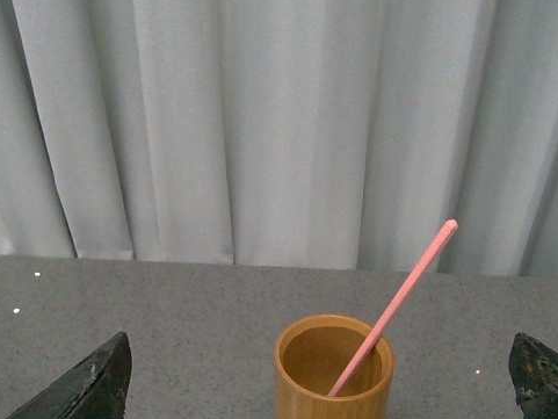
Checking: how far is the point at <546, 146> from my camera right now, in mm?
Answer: Approx. 560 mm.
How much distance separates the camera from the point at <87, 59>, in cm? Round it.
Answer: Approx. 52 cm.
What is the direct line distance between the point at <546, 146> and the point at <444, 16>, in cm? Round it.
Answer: Approx. 20 cm.
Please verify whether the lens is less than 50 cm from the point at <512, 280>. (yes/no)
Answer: No.
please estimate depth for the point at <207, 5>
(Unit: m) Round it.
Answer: Approx. 0.50 m.
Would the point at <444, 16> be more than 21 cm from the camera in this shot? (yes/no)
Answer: Yes.
